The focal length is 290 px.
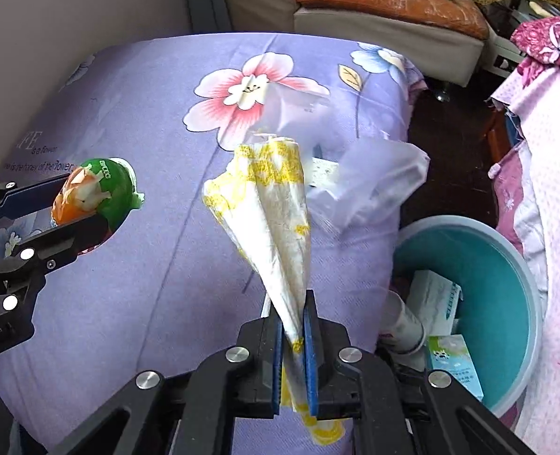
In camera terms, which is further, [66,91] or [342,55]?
[66,91]

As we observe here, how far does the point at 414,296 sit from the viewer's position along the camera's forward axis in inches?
13.94

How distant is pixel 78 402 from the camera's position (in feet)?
0.583

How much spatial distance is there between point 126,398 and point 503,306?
1.296ft

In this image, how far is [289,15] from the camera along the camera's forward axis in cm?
75.2

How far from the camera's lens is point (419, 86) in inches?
14.96

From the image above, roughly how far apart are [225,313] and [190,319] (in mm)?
29

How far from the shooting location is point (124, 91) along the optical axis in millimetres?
348

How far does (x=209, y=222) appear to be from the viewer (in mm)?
240

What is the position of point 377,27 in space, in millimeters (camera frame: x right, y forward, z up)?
(297, 706, 626)

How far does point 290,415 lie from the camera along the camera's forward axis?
169 mm

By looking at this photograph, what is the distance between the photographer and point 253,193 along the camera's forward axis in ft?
0.375

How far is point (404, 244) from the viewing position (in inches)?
11.15

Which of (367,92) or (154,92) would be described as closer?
(367,92)

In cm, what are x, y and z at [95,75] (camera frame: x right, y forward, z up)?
(-34.0, 39.3, 27.6)

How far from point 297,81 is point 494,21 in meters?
1.281

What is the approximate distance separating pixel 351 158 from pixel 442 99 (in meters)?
1.043

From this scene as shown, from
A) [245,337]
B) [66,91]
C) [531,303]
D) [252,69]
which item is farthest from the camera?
[66,91]

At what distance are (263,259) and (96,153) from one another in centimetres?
31.2

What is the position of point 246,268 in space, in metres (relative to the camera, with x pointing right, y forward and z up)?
(-0.026, 0.219, -0.031)

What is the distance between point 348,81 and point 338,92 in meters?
0.025

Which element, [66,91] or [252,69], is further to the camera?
[66,91]

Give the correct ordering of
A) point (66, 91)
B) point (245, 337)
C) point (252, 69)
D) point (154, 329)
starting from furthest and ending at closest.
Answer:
1. point (66, 91)
2. point (252, 69)
3. point (154, 329)
4. point (245, 337)
